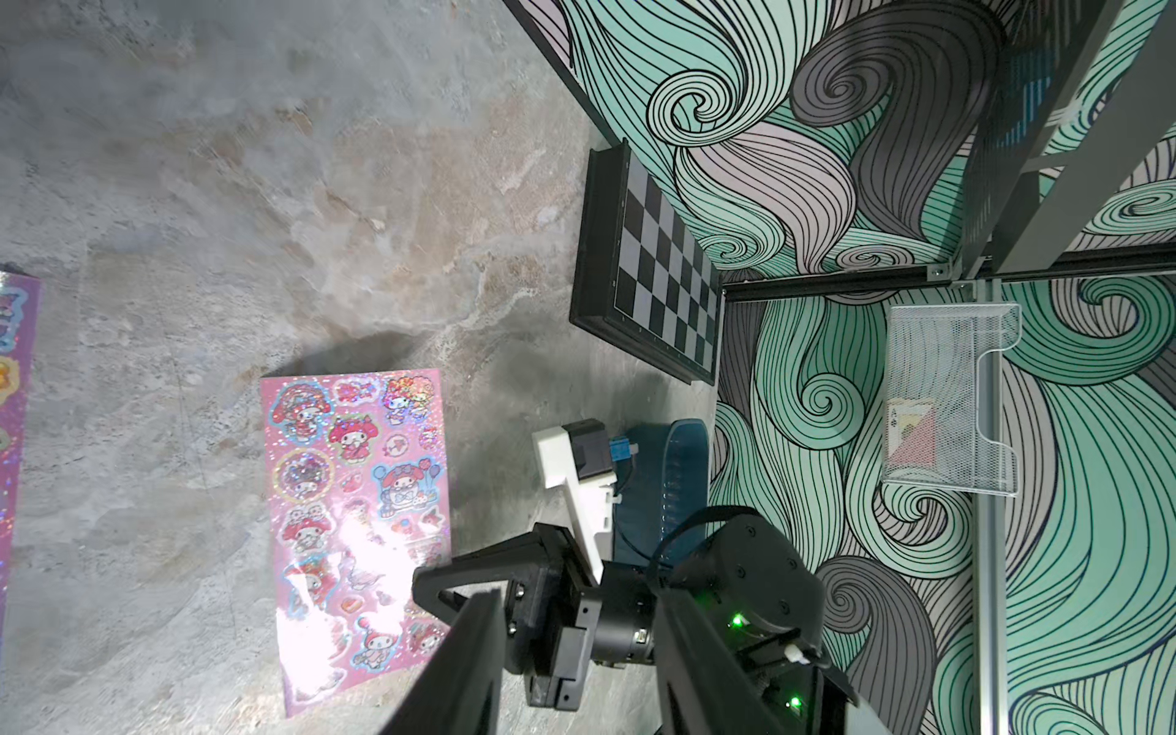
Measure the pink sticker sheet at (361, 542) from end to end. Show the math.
Real size ≈ 15.8 cm
Edges: (350, 375), (370, 678)
Size in the image = sqrt((370 - 350)^2 + (678 - 375)^2) = 304 px
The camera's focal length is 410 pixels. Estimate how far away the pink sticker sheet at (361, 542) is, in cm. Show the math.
Distance = focal length * real size / size in the image = 410 * 15.8 / 304 = 21.3 cm
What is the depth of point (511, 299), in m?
0.350
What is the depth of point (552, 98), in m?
0.391
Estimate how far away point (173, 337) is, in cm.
18.2
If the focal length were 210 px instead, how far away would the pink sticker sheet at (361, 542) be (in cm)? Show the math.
Distance = focal length * real size / size in the image = 210 * 15.8 / 304 = 10.9 cm
